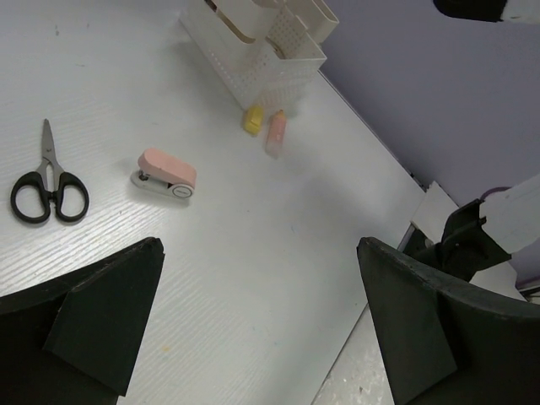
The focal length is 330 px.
Which way should I slide the picture under the crop box to centre the scissors, left or right? Format: JSON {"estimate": "right"}
Counting everything to the gripper's left as seen by the camera, is the scissors one of the things counted? Format: JSON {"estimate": "yes"}
